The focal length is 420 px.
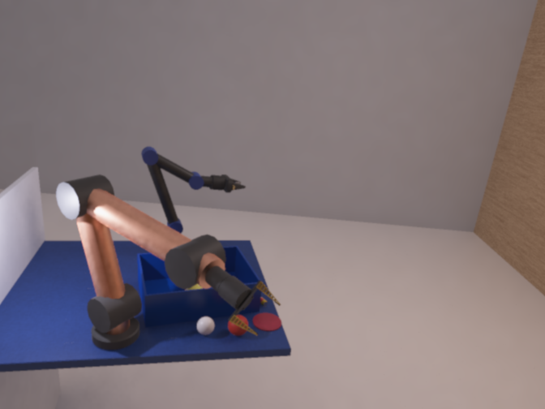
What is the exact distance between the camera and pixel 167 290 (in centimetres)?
155.7

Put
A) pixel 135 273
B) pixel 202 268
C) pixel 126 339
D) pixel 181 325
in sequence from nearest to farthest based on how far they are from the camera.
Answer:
pixel 202 268 → pixel 126 339 → pixel 181 325 → pixel 135 273

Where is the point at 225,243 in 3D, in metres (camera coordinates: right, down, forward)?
(-0.233, 0.192, 1.999)

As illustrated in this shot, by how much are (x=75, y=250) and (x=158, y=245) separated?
919 mm

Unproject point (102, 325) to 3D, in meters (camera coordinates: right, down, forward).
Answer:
(-0.506, 0.361, 1.210)

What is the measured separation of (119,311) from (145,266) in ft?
1.276

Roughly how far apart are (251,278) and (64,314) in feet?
2.137

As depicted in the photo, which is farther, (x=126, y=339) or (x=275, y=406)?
(x=275, y=406)

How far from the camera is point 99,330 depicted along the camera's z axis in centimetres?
122.6

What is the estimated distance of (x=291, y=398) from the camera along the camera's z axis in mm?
2283

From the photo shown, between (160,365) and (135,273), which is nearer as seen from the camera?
(135,273)

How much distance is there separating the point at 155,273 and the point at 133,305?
1.204 feet

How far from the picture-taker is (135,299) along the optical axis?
49.64 inches

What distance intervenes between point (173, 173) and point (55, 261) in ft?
2.007

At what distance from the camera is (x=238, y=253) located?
1.690 meters

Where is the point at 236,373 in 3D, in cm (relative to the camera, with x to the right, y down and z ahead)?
(-21.5, 99.0, 241.6)

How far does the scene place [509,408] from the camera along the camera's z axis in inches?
94.28

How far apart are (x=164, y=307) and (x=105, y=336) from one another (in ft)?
0.649

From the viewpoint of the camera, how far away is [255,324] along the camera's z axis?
1418mm

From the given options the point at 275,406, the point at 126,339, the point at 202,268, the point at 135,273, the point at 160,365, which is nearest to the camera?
the point at 202,268

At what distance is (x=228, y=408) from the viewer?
85.53 inches

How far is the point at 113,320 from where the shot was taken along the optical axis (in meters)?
1.191

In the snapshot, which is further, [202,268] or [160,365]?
[160,365]
